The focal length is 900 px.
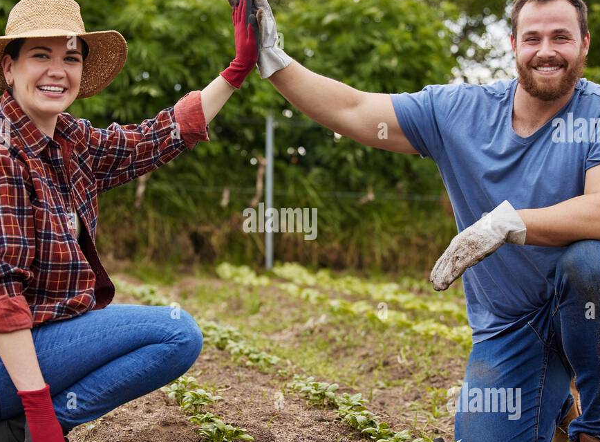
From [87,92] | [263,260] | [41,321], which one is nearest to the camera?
[41,321]

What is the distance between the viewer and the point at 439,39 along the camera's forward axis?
25.4 ft

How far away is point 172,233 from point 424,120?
4.40 metres

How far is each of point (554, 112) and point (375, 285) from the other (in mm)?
3814

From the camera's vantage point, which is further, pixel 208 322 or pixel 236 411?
pixel 208 322

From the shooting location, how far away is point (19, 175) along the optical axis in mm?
2278

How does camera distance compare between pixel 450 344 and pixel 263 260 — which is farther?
pixel 263 260

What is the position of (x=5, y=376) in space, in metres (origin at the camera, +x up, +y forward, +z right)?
(-0.40, 2.29, -0.75)

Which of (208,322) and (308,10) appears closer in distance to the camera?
(208,322)

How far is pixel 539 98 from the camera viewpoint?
288 cm

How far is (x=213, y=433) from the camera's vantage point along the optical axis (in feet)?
8.62

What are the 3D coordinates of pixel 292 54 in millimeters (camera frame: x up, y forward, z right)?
(1340, 7359, -65)

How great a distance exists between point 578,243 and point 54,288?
149cm

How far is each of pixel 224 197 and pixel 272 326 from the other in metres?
2.23

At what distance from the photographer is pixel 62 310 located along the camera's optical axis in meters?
2.38

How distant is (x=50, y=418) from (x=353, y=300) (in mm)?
3843

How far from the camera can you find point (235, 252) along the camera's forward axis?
24.1ft

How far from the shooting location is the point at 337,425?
2971mm

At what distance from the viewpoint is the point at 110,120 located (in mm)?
6995

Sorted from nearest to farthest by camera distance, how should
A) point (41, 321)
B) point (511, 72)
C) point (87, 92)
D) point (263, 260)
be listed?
point (41, 321) → point (87, 92) → point (263, 260) → point (511, 72)

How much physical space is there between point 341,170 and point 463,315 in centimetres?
273

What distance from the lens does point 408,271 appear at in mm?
7461

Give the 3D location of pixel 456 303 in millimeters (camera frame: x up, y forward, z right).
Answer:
(-545, 5985, 1035)
